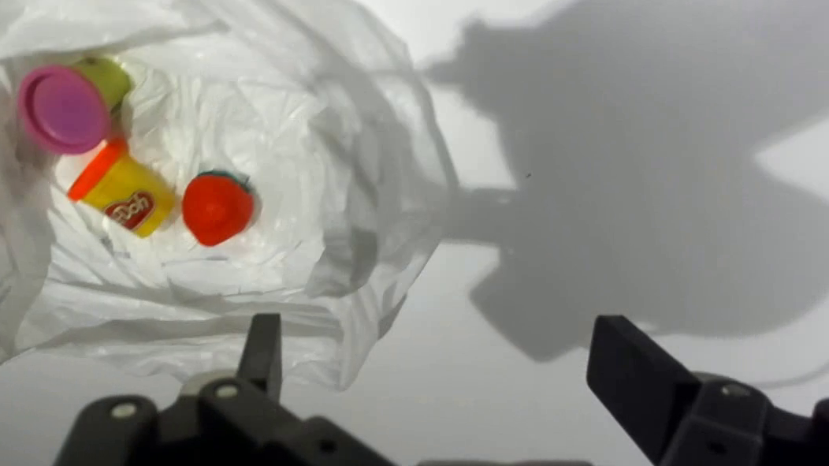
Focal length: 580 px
What distance is there between the red strawberry seen at (217, 210) and the orange-lidded tub seen at (124, 193)? Report lengths in cm.
6.0 cm
Determine the physical width of the red strawberry seen at (217, 210). Report lengths in cm.
4.6 cm
